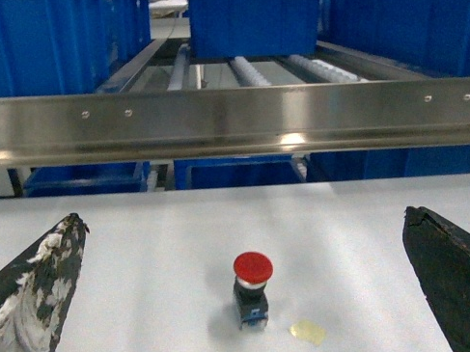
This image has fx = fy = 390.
**Question:** How much should the end effector move right or left, up or down, and forward or back to get to the red button at (253, 287)?
**Answer:** 1.1 inches to the right, 9.4 inches down, 6.6 inches forward

